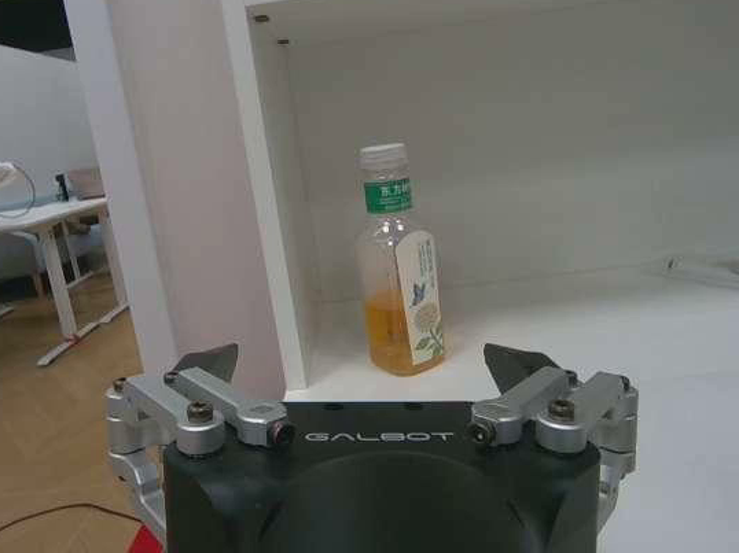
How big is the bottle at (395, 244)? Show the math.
Real size: about 20.2 cm
Edges: (383, 146), (411, 373)
Size in pixels = sqrt((411 - 383)^2 + (373 - 146)^2) = 229 px
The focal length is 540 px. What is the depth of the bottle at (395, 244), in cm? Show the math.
Distance = focal length * real size / size in pixels = 540 * 20.2 / 229 = 47.6 cm
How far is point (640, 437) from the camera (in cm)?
33.4
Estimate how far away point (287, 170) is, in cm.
54.4
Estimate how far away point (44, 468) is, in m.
1.813
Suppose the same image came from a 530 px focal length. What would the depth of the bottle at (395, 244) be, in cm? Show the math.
Distance = focal length * real size / size in pixels = 530 * 20.2 / 229 = 46.8 cm
